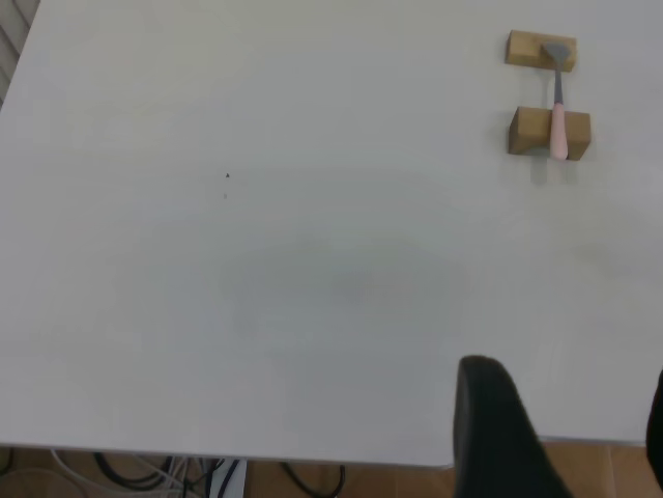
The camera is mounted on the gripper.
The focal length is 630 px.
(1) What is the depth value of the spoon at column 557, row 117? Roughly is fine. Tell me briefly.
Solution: Somewhere near 52 cm.
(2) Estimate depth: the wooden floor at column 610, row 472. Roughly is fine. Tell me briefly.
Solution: 125 cm from the camera.
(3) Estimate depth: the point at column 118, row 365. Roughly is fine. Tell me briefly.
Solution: It's 48 cm away.
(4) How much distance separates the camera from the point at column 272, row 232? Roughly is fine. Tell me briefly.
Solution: I'd estimate 53 cm.
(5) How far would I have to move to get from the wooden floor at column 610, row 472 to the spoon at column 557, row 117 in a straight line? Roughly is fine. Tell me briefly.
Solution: My estimate is 97 cm.
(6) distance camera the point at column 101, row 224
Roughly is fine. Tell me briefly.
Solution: About 53 cm.
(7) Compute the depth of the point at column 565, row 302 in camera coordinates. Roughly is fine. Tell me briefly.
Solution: It's about 50 cm away.
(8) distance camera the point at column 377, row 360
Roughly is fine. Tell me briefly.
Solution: It's roughly 48 cm from the lens.
